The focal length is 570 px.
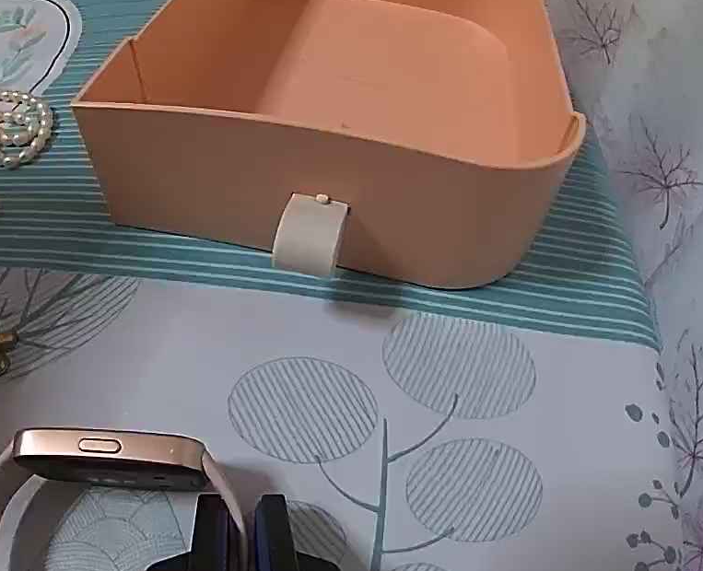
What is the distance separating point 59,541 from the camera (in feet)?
0.37

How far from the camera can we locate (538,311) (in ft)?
0.55

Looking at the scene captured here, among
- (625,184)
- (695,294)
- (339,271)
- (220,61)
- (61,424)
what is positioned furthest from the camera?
(625,184)

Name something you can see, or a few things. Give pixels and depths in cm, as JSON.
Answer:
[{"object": "rose-gold smartwatch", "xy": [111, 453], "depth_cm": 10.4}]

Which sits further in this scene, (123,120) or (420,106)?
(420,106)

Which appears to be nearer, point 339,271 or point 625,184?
point 339,271

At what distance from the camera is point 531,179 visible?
0.14 metres

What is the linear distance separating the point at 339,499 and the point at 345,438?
1.6 cm

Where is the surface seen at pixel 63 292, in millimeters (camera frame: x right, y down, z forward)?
(-85, 0, 152)

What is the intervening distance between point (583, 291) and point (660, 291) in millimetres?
187

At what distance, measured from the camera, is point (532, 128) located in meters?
0.20

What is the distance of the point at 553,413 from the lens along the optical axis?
14.8 centimetres

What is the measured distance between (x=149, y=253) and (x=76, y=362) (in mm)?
41

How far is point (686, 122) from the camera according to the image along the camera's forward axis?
0.38 meters

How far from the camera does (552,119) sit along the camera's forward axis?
6.62 inches

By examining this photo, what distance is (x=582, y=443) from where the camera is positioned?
14.3cm

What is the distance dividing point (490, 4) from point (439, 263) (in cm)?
16.6

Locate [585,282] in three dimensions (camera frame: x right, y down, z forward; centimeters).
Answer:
(7.7, -0.3, 17.6)
